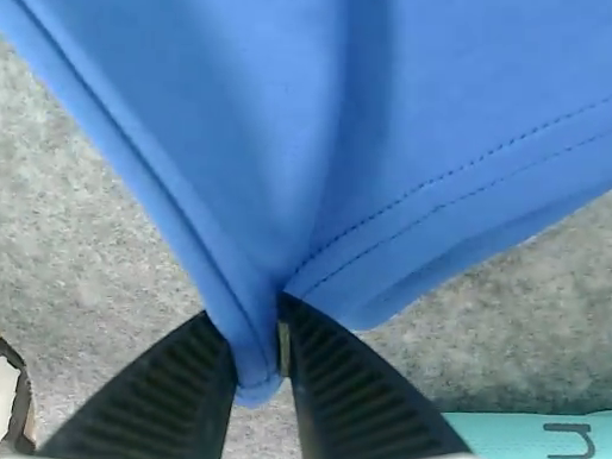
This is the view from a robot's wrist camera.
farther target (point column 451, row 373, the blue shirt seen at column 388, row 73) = Point column 451, row 373
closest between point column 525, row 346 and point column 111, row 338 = Point column 525, row 346
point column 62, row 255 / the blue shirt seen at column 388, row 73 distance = 12.7 centimeters
